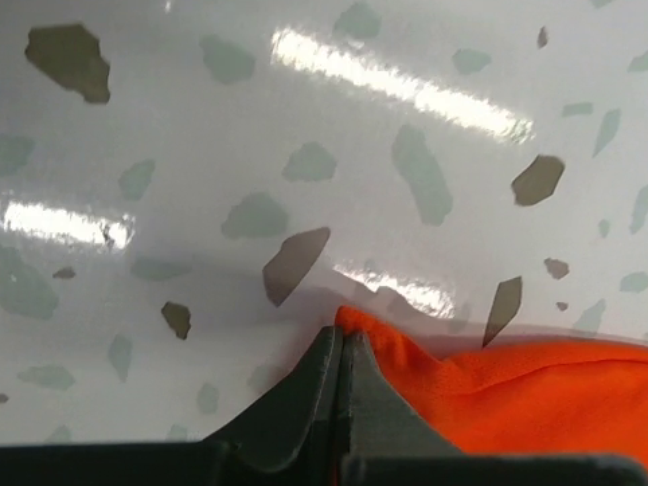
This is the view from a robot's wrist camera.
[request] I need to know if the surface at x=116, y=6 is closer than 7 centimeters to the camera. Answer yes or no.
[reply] no
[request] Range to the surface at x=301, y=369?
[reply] 10.8 centimeters from the camera.
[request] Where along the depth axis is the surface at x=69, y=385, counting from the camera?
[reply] 15.3 centimeters or so.
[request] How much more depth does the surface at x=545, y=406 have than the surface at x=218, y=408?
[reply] About 2.8 centimeters further away.
